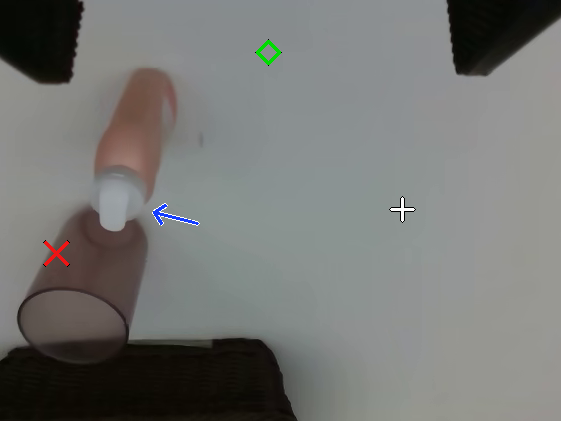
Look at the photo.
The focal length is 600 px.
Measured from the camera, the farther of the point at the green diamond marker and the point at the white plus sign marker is the point at the white plus sign marker.
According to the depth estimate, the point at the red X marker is 412mm from the camera.
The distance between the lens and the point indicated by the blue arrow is 461mm.
